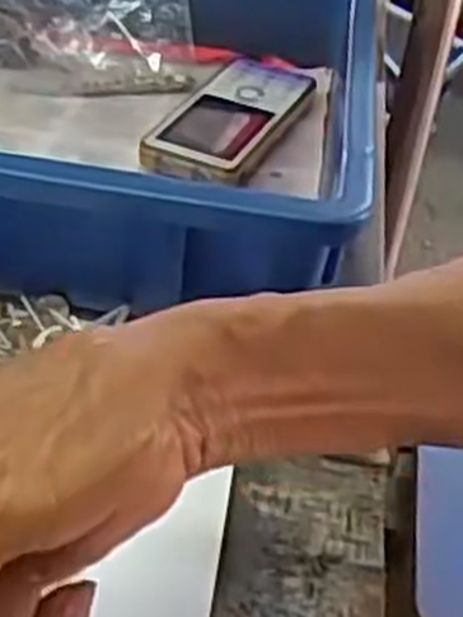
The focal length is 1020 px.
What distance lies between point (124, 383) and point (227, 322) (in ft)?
0.125

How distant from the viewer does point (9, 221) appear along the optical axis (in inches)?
15.89

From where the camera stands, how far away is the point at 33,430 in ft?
0.736

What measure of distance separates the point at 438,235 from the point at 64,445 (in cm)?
178.9

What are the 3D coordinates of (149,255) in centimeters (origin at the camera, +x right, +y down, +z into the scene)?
(-3.3, -2.2, 40.8)

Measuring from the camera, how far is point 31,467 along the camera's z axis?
0.220 metres

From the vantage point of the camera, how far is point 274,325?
275 mm

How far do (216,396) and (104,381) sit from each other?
1.50 inches

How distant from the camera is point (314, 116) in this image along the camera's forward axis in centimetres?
60.2

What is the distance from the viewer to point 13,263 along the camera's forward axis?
16.93 inches

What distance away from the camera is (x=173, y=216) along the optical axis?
38.1 centimetres

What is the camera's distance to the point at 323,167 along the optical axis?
542mm

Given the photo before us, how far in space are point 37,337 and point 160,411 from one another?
0.179m

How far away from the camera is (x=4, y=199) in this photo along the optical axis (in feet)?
1.280

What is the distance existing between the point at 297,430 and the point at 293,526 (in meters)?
0.087

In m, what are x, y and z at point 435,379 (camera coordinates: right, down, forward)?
(0.060, 0.020, 0.310)

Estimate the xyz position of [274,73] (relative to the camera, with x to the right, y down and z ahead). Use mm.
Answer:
(25, -139, 595)
